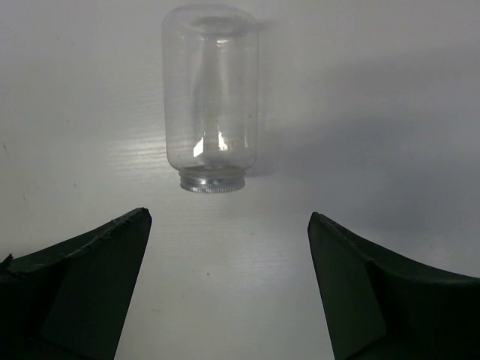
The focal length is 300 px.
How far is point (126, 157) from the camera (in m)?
0.28
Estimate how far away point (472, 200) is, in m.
0.24
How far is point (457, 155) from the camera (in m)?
0.24
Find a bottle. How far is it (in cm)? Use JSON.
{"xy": [208, 40], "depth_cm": 24.9}
